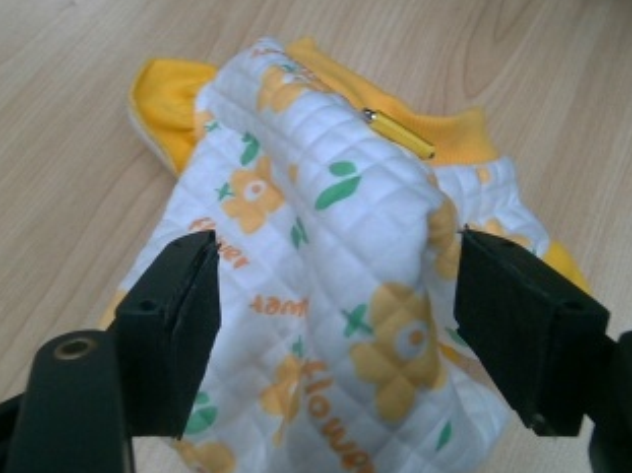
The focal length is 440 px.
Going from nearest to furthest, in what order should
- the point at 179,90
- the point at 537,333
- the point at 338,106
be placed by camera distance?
the point at 537,333 < the point at 338,106 < the point at 179,90

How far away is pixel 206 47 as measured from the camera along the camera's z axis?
225 millimetres

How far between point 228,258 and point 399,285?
2.86 inches

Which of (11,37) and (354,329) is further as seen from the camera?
(11,37)

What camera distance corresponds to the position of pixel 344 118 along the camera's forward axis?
0.390 ft

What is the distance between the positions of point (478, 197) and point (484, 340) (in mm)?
91

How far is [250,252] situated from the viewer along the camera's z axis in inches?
5.97

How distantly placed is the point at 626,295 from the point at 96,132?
252mm

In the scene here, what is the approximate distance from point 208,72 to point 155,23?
0.051m

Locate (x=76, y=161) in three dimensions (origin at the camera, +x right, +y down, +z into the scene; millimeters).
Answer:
(-114, -36, 204)

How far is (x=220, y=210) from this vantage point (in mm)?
163

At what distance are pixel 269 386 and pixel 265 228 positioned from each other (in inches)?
2.09

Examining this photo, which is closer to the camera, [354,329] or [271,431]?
[354,329]

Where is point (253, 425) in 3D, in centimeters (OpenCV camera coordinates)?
(-1.9, 5.7, 13.2)

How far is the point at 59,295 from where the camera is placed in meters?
0.185

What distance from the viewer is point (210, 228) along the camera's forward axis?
16.1 centimetres

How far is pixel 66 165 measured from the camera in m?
0.203

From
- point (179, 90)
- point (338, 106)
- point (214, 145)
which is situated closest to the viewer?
point (338, 106)

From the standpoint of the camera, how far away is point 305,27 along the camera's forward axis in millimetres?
231

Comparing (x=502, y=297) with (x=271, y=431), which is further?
(x=271, y=431)

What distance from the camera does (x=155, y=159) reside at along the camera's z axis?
0.205 metres

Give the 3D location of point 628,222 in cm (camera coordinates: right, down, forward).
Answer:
(14.1, -0.6, 20.6)

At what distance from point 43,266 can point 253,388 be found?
11.9 cm
